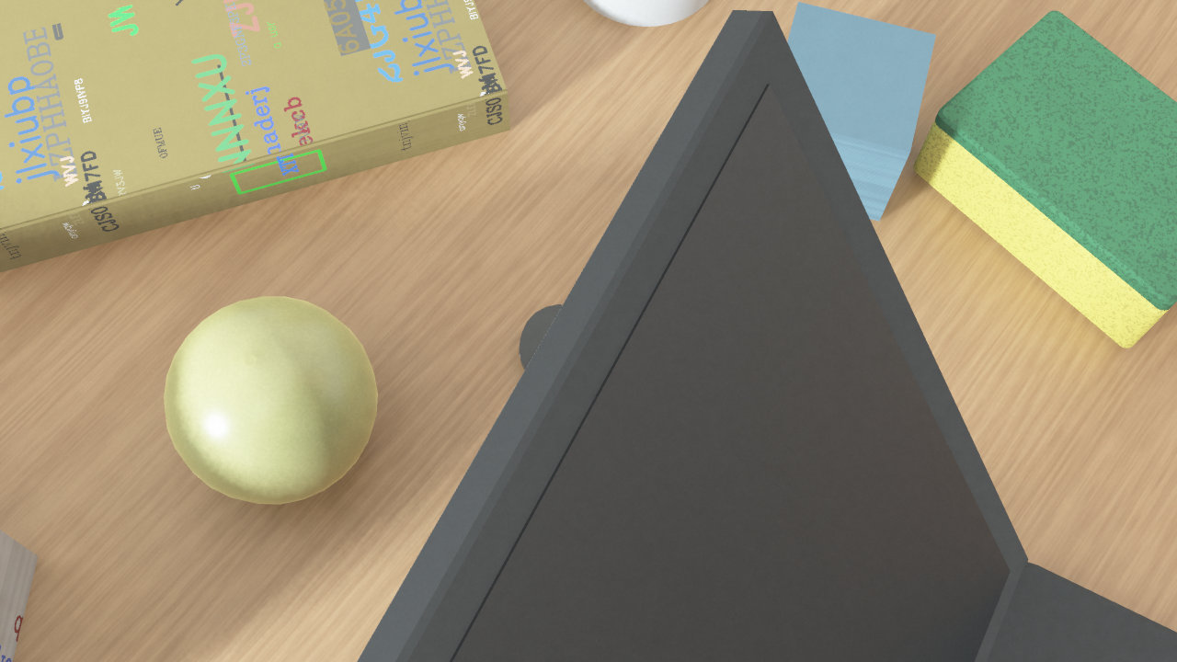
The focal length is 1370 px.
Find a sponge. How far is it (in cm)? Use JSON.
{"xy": [1068, 172], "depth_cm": 40.0}
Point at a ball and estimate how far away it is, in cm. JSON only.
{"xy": [270, 400], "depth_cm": 34.7}
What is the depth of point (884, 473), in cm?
29.4
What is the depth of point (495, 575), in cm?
19.8
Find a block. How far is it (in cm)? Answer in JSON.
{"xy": [864, 91], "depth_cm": 40.1}
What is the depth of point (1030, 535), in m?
0.39
